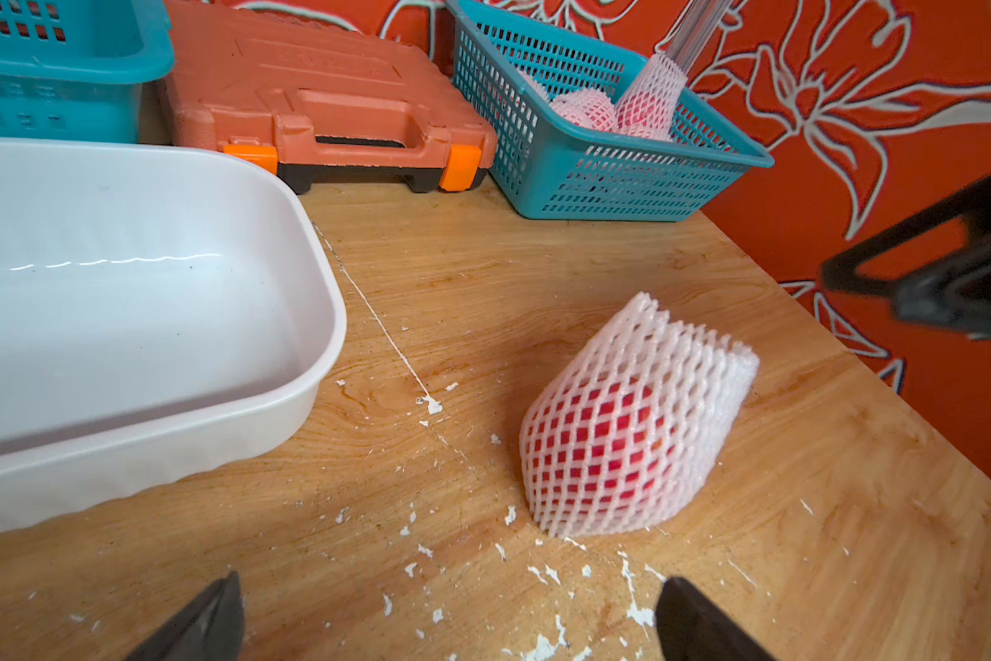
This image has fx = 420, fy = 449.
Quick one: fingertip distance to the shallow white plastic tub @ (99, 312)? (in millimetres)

242

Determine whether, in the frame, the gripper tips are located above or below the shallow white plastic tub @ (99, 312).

below

